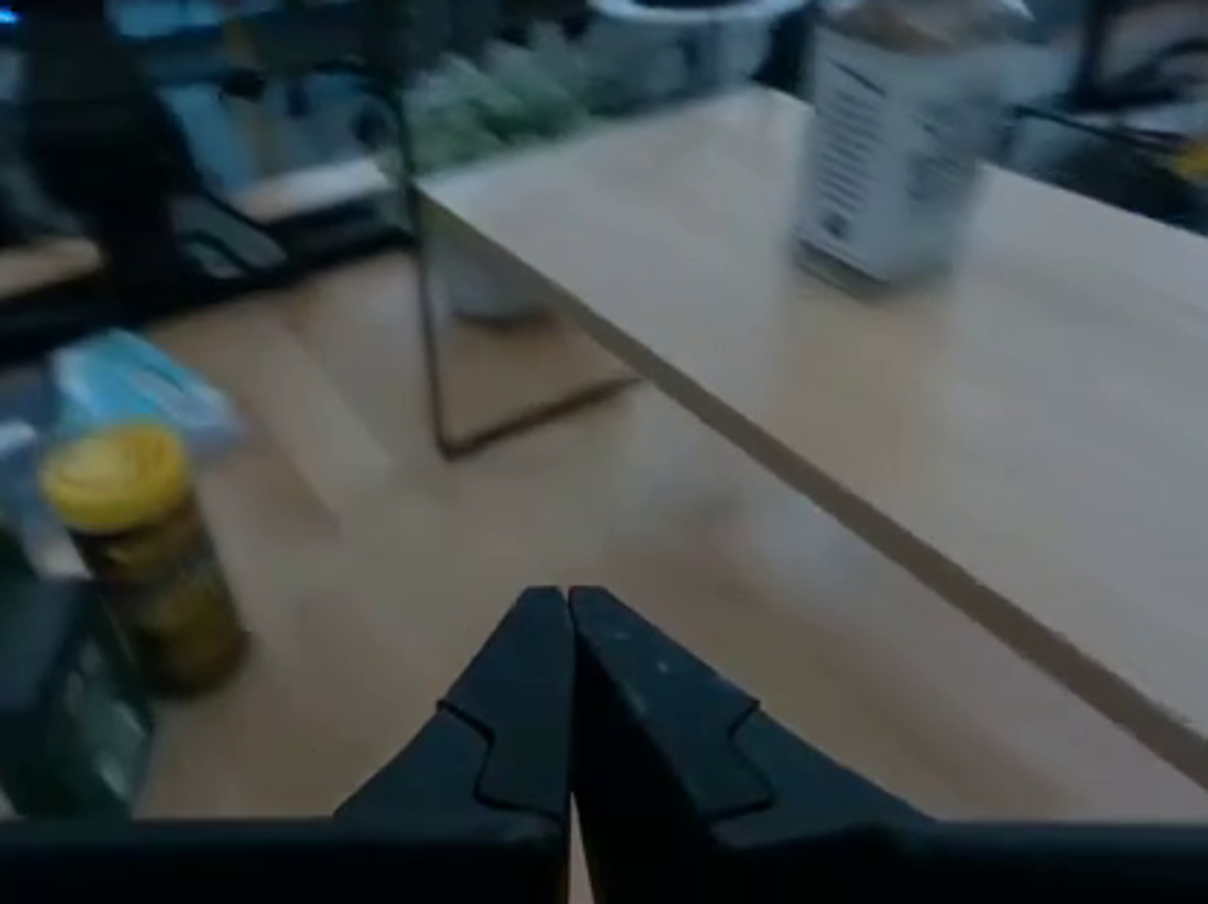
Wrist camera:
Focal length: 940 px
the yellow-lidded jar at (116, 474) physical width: 4.0 cm
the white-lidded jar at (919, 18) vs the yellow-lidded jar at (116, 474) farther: The yellow-lidded jar
